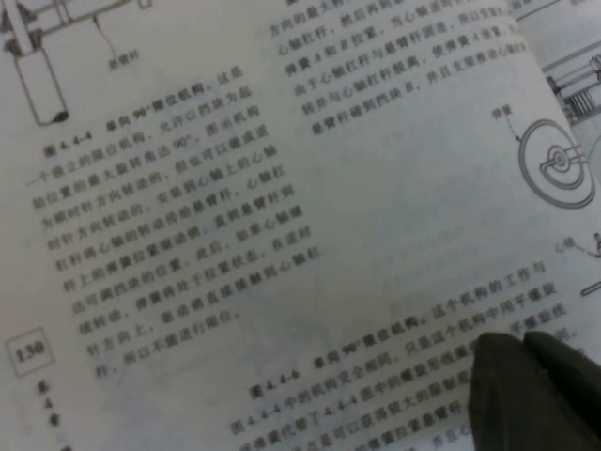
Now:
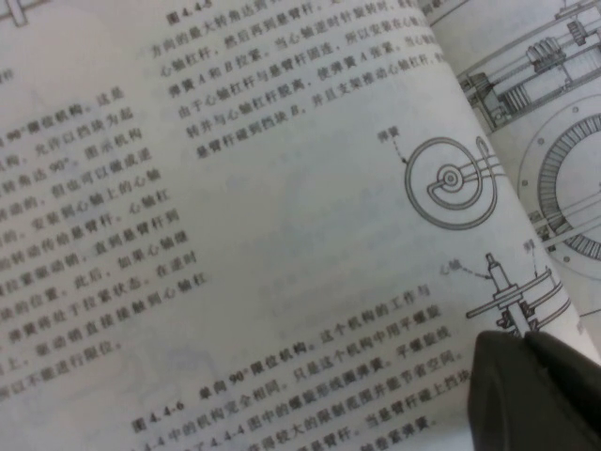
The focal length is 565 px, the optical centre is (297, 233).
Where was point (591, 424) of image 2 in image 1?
on the gripper
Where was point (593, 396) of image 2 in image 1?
on the gripper
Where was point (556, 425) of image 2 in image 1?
on the gripper
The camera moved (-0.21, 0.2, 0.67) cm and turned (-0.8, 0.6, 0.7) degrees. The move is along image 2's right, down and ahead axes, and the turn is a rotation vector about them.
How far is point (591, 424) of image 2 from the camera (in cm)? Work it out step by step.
In image 1: it moves with the camera, so can't triangulate
Estimated depth ≈ 8.6 cm
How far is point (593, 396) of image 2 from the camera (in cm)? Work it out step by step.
In image 1: it moves with the camera, so can't triangulate
Estimated depth ≈ 8.7 cm
